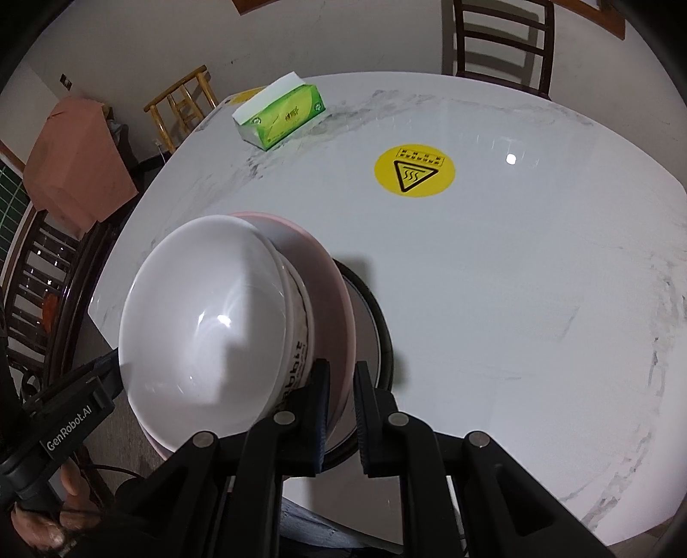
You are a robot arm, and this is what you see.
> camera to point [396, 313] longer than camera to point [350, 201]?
nope
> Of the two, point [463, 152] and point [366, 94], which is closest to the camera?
point [463, 152]
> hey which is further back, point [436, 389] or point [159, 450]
point [436, 389]
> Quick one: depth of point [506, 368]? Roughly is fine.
7 inches
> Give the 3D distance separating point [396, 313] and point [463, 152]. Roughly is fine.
9 inches
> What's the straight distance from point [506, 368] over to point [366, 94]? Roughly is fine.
19 inches
